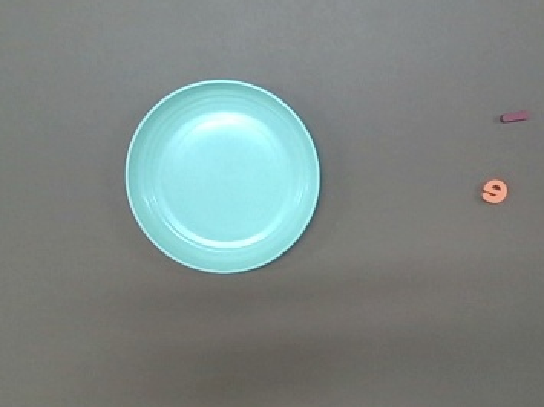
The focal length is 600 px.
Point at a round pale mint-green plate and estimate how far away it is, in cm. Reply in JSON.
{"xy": [224, 176], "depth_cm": 62.1}
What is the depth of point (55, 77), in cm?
61.0
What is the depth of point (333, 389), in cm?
66.4
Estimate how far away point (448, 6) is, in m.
0.61
